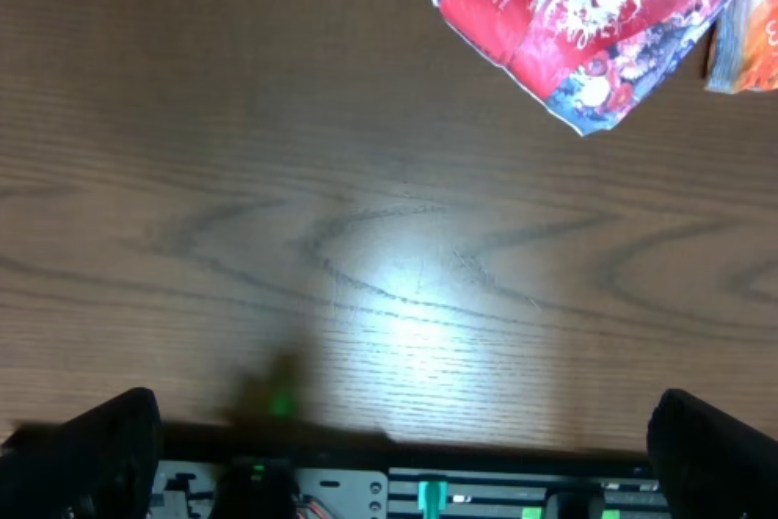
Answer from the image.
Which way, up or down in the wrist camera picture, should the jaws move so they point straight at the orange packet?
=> Up, in the image.
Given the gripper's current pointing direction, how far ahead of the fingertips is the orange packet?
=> The orange packet is 0.219 m ahead.
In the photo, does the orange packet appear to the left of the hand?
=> nope
